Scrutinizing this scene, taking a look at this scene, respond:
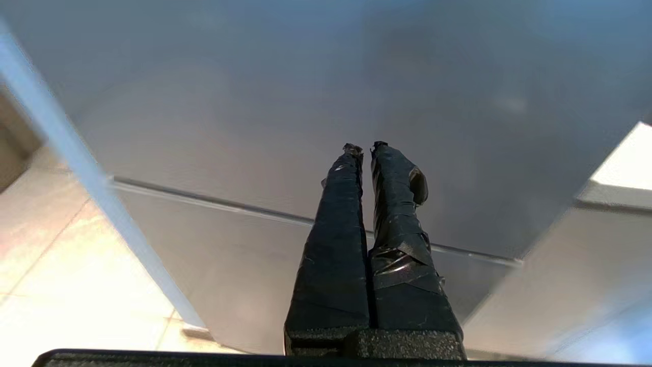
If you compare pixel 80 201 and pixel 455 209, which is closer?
pixel 455 209

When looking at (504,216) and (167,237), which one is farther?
(167,237)

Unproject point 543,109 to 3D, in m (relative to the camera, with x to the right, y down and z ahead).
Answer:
(0.178, -0.066, 0.272)

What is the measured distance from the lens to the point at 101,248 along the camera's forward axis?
127.4 cm

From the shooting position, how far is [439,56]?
0.258 m

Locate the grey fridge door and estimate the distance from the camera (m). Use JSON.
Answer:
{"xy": [255, 127], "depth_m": 0.351}

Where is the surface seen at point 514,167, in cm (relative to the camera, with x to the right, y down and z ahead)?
(18.1, -2.1, 32.1)

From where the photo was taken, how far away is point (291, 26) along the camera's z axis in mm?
264

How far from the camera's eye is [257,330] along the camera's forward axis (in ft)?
2.932

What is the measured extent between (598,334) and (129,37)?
1160mm

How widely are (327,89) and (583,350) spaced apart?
1.120 m

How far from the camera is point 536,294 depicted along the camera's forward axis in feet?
2.421

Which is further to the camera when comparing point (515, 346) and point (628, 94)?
point (515, 346)

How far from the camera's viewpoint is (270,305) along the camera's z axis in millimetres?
727

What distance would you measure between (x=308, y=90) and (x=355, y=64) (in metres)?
0.051

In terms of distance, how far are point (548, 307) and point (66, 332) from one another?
56.86 inches

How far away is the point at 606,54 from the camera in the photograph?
233mm

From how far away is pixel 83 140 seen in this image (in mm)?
434
